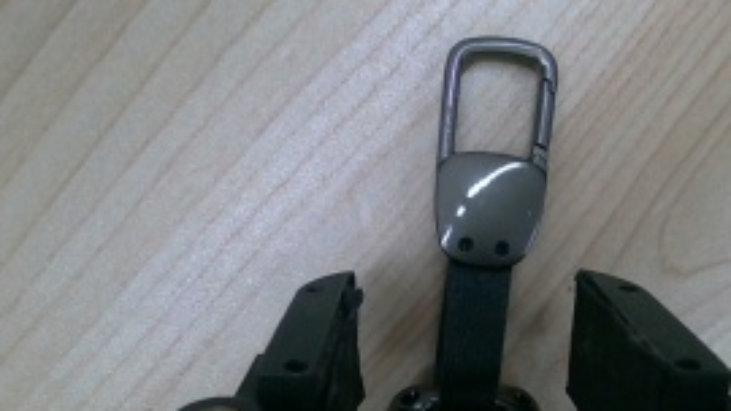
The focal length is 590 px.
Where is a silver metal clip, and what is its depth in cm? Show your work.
Position in the image: (491, 185)
Edges: (482, 266), (504, 40)
Apparent size = √((504 − 482)² + (266 − 40)²) = 227 px
True size ≈ 4.3 cm
Distance = focal length × true size / apparent size = 590 × 4.3 / 227 = 11.2 cm
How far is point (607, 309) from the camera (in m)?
0.08
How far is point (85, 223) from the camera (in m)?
0.12
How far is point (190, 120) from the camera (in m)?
0.12
